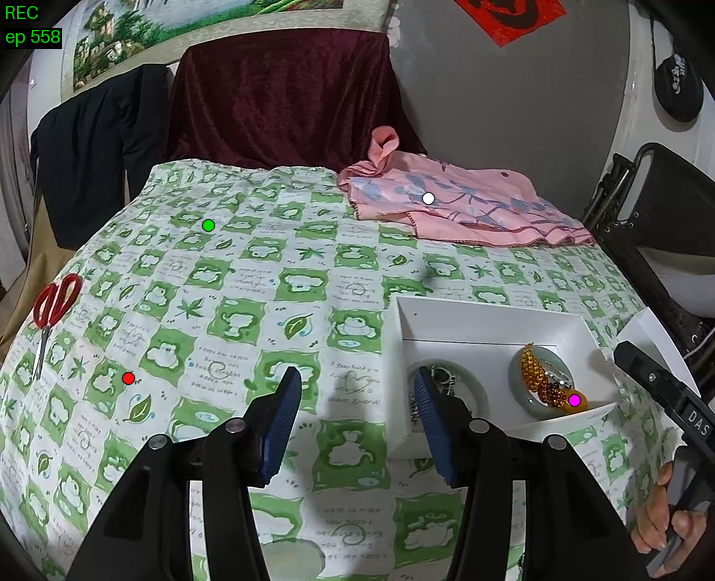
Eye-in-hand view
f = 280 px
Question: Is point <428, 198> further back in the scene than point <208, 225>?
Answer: Yes.

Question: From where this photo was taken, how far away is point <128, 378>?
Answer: 6 inches.

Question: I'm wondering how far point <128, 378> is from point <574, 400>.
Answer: 13 inches.

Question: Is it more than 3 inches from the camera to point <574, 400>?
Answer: Yes.

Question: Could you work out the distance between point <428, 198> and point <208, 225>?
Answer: 12 inches.

